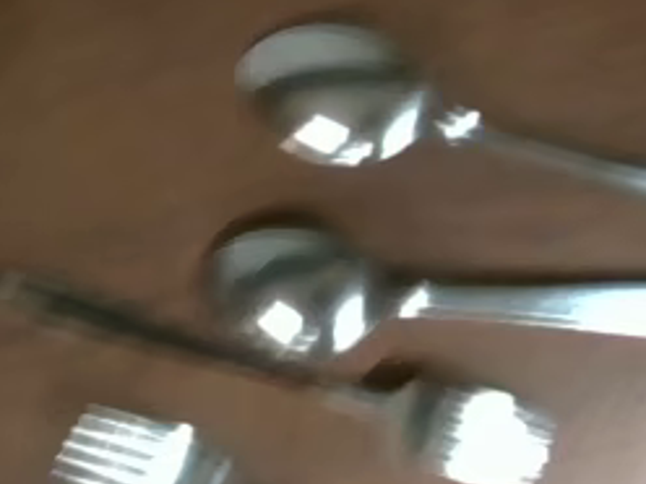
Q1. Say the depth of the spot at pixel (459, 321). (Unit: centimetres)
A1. Roughly 29.6 centimetres

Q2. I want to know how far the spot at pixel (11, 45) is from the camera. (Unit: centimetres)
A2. Roughly 29.0 centimetres

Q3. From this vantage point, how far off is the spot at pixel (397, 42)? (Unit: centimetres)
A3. Roughly 29.1 centimetres

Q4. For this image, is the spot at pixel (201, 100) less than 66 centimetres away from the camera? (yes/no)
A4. Yes

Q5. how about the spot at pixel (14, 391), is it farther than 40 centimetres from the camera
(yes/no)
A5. No

